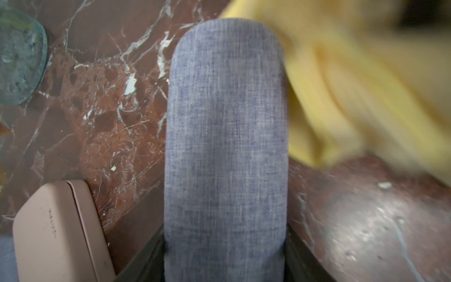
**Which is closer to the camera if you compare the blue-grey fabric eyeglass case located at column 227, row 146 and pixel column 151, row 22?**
blue-grey fabric eyeglass case located at column 227, row 146

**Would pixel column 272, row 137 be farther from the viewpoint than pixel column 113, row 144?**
no

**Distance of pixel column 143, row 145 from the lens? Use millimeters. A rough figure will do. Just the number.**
144

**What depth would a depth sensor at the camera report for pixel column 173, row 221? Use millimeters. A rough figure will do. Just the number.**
73

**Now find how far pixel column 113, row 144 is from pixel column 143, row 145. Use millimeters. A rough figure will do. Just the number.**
40

